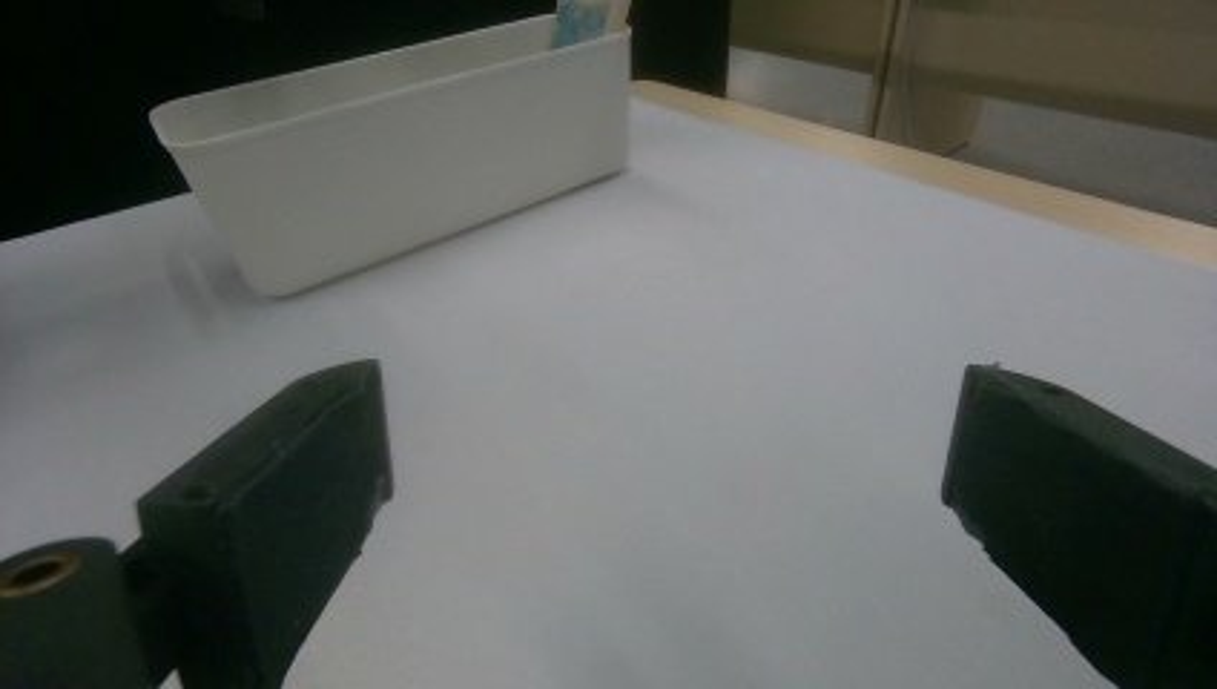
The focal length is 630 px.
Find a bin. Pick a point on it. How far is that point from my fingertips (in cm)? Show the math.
Where the fingertips would meet: at (656, 380), depth ≈ 11.2 cm
Bin: at (403, 142), depth ≈ 34.4 cm
Ahead = object depth - fingertip depth = 34.4 - 11.2 = 23.2 cm
Right of the fingertips ≈ -12.2 cm
Down from the fingertips ≈ -11.8 cm
Total distance = √(ahead² + right² + down²) = √(23.2² + (-12.2)² + (-11.8)²) = 28.7 cm
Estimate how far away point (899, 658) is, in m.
0.178
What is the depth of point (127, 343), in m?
0.333
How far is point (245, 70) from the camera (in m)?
0.725
